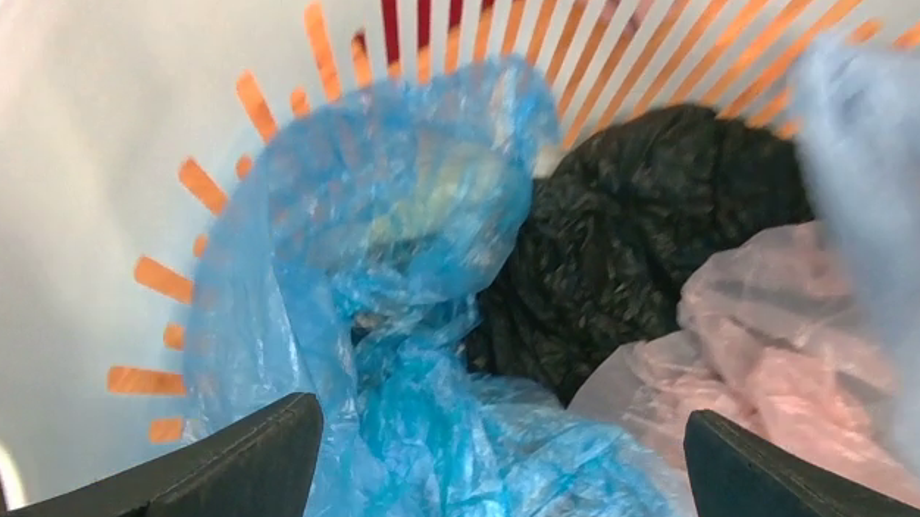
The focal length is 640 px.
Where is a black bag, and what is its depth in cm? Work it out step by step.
Position in the image: (634, 240)
Endpoints: (557, 167), (676, 312)
Apparent size = sqrt((676 - 557)^2 + (312 - 167)^2) = 188 px
Physical size ≈ 10.0 cm
Depth = focal length * physical size / apparent size = 640 * 10.0 / 188 = 34.0 cm
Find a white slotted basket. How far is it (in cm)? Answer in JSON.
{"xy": [31, 210], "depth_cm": 10.9}
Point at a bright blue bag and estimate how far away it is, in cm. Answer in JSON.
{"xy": [457, 489], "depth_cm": 24.1}
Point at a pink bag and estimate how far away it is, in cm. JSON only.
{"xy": [766, 357], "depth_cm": 28.7}
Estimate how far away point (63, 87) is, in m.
0.108
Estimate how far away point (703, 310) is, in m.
0.313
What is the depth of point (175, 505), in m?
0.085
